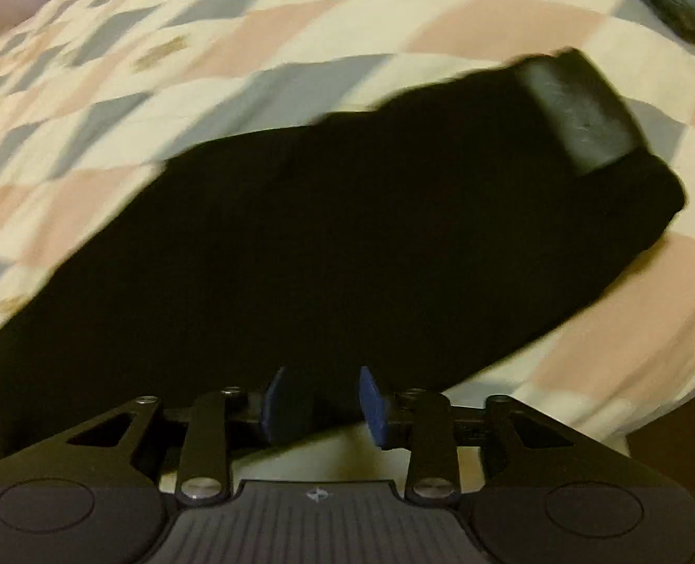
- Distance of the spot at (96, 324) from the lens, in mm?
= 267
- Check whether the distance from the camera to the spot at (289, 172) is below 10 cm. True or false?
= False.
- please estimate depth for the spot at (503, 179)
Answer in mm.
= 219
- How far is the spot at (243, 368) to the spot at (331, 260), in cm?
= 8.4
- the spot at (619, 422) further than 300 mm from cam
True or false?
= False.
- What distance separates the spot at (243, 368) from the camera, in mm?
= 231
